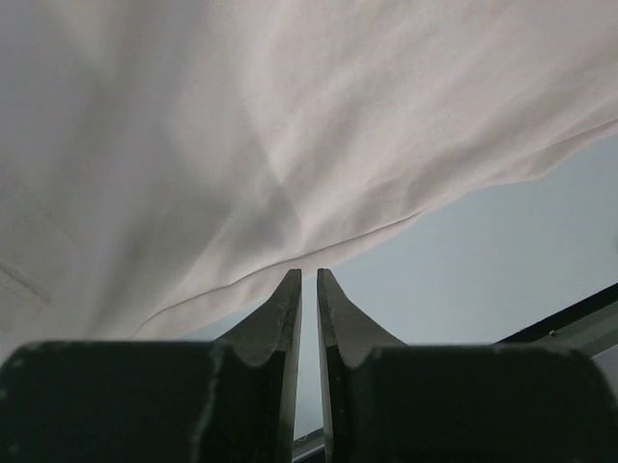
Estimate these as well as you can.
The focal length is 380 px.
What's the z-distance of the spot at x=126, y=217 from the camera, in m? 0.14
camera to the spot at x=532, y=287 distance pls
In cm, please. 27
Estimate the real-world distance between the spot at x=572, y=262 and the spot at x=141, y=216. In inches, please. 11
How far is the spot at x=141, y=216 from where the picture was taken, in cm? 14
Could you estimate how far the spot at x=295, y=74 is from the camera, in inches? 5
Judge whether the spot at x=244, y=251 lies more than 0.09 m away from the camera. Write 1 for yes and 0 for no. 1
